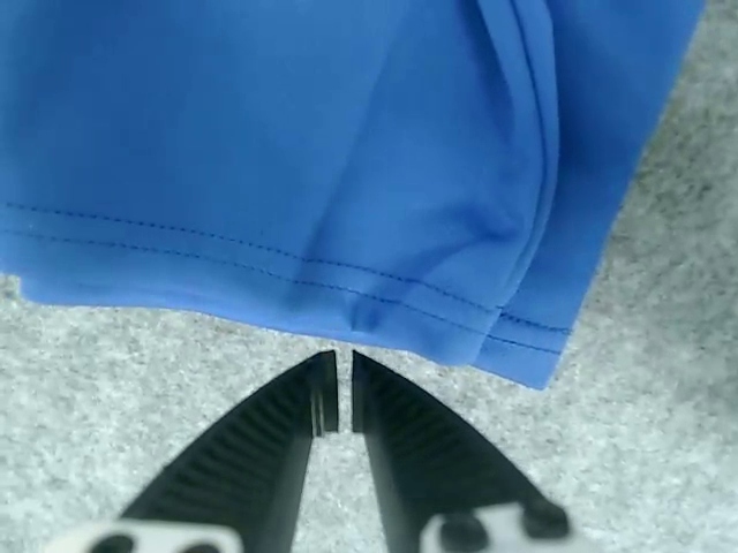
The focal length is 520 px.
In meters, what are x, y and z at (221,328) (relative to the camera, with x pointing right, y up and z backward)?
(-0.044, -0.015, -0.156)

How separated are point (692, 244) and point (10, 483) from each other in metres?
0.232

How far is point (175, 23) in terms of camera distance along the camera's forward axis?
0.116m

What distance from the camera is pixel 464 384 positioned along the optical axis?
170 mm

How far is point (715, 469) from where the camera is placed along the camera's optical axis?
18.8cm

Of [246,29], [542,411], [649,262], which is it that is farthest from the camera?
[542,411]

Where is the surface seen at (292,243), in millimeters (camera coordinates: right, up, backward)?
(-20, 9, -138)

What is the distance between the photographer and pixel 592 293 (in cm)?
15.9

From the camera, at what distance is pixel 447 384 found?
0.170 m

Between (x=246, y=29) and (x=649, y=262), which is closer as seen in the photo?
(x=246, y=29)

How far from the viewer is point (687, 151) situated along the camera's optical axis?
0.143 m

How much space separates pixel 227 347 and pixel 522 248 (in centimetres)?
9.1

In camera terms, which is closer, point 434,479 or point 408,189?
point 434,479

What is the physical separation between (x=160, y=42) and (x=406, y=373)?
0.374 ft

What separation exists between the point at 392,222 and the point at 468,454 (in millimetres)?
65

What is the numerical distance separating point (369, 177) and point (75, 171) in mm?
71

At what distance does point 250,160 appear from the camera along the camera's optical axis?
12.9 cm

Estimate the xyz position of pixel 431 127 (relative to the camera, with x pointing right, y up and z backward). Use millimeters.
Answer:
(16, 37, -129)

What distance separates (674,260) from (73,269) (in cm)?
16.7

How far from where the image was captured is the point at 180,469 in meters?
0.089

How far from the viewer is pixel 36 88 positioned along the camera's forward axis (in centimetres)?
11.8

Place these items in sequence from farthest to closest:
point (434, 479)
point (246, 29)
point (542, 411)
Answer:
1. point (542, 411)
2. point (246, 29)
3. point (434, 479)

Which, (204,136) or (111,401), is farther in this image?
(111,401)
